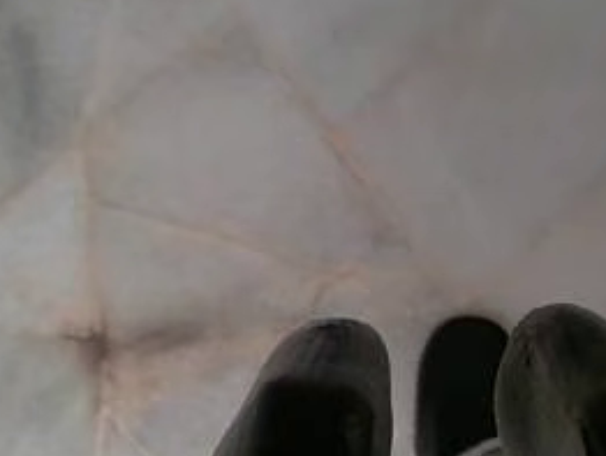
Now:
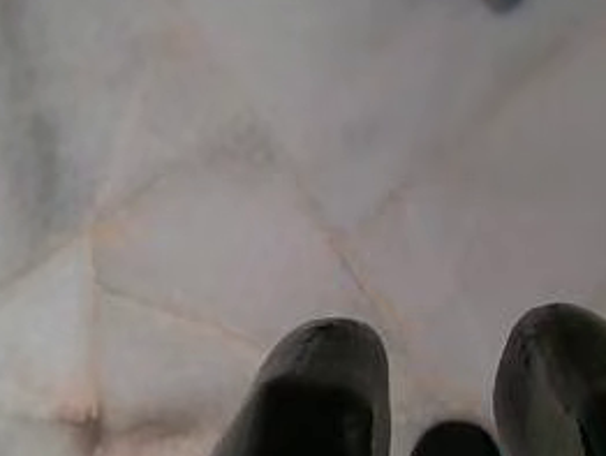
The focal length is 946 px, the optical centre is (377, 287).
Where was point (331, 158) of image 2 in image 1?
[321, 53]
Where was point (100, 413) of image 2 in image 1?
[104, 327]
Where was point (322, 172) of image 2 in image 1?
[313, 68]
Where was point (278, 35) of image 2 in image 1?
out of view
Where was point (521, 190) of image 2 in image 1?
[519, 75]
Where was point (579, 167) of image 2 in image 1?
[578, 48]
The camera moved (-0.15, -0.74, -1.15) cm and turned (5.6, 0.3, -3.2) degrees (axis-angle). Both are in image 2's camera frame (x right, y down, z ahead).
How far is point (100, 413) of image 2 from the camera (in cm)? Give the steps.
In image 1: (104, 327)
Lens distortion: small
Without the rotation = (104, 327) rotated by (-5.6, -0.3, 3.2) degrees = (92, 405)
Disparity in x = 92 - 100 = -8 px, too small to triangulate
Depth by eye ≈ 68.0 cm
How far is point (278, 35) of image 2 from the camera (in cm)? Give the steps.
In image 1: out of view, so can't triangulate
Depth by eye ≈ 69.9 cm
